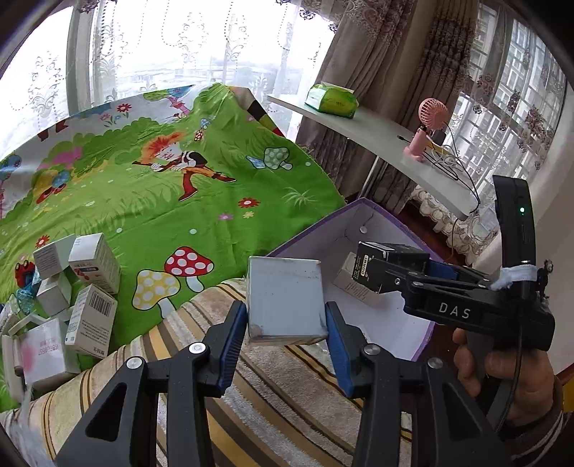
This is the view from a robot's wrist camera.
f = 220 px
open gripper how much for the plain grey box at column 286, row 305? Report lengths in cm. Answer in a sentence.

A grasp on the plain grey box at column 286, row 305 requires a jaw opening of about 3.9 cm.

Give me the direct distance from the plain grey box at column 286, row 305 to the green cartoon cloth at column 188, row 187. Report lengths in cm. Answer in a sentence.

The 3D distance between the plain grey box at column 286, row 305 and the green cartoon cloth at column 188, row 187 comes to 33.1 cm.

